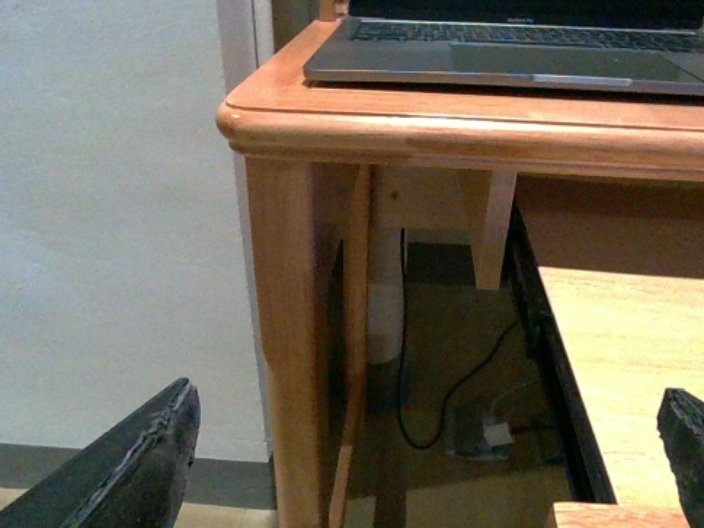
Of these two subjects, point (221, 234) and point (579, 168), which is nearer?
point (579, 168)

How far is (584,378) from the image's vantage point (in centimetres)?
23.9

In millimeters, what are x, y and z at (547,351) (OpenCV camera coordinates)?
(91, 41, 265)

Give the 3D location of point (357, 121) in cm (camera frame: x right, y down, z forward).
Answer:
(0.3, -7.1, 29.2)

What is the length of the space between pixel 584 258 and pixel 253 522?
79.4 centimetres

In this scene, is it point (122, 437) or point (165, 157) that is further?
point (165, 157)

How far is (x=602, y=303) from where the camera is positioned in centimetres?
29.1

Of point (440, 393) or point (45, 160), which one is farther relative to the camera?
point (440, 393)

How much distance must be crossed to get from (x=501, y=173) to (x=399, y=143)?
0.058 meters

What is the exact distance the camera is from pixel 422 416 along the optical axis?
1.133 m

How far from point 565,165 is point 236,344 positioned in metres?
0.572

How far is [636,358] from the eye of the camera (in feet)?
0.826

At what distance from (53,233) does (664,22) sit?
0.685 meters

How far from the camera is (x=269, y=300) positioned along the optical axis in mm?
364

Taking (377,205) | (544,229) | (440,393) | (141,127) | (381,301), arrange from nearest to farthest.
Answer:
(544,229)
(141,127)
(377,205)
(381,301)
(440,393)

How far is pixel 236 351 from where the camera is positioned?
2.556 ft

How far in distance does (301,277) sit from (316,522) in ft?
0.836

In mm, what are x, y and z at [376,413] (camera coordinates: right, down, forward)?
(48, 297, 1143)

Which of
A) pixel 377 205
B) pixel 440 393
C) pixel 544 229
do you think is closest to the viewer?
pixel 544 229

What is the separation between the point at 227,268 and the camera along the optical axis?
2.335ft

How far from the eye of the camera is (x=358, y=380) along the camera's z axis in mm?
1010

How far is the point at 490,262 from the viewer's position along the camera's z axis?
34.7 cm

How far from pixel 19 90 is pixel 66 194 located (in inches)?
4.62
